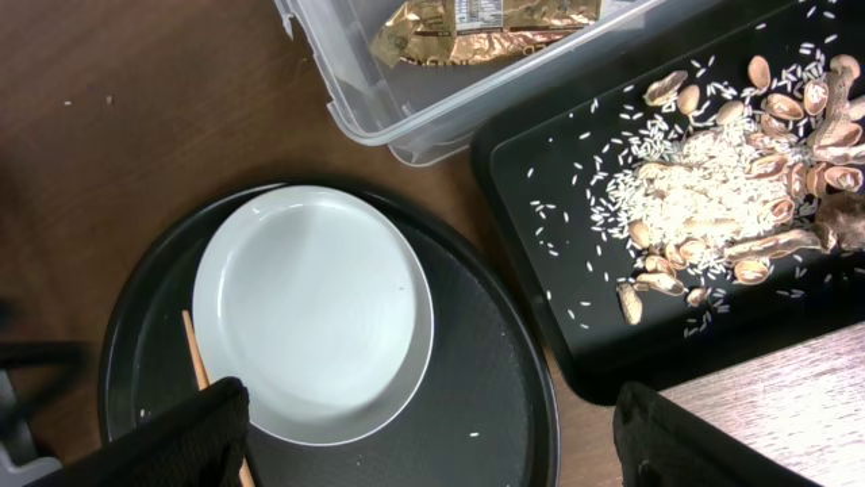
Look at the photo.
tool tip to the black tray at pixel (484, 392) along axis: 0.163 m
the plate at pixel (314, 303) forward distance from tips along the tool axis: 0.208 m
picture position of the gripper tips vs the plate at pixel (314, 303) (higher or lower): Lower
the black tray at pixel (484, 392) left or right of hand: Right
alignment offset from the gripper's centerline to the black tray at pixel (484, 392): Right: 0.038 m and down: 0.151 m
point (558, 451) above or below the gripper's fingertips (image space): Below
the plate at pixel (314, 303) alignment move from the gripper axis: Left: 0.087 m and down: 0.108 m
